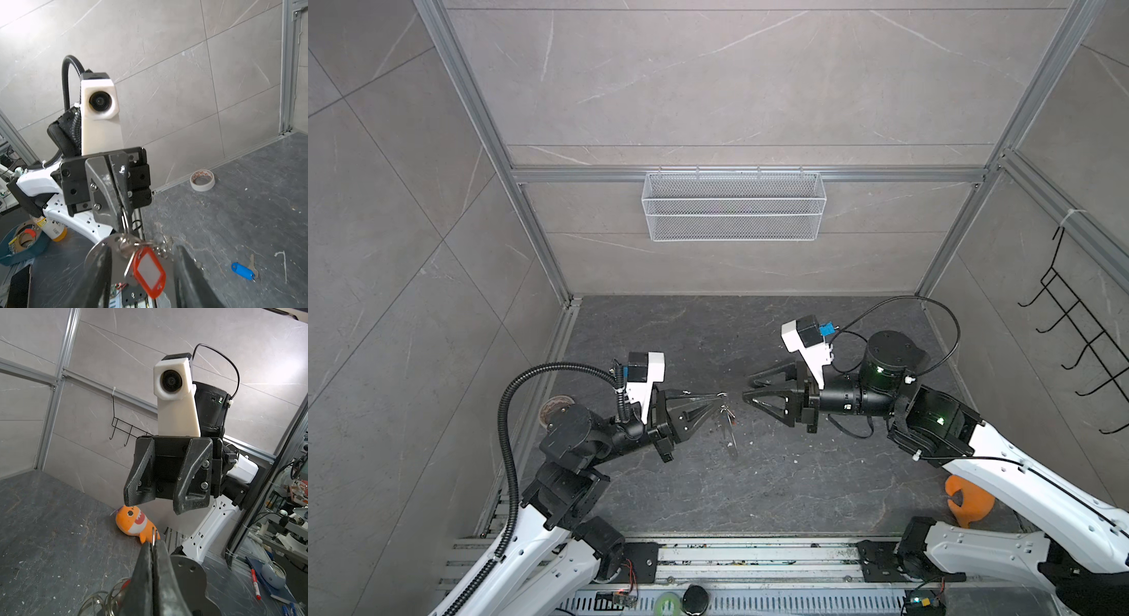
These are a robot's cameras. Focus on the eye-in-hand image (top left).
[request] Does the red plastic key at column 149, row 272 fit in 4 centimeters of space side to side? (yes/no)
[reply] yes
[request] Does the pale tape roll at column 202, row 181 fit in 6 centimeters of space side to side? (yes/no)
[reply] no
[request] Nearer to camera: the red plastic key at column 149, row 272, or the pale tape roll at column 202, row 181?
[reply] red plastic key
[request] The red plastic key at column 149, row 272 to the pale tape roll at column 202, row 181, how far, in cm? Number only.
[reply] 60.8
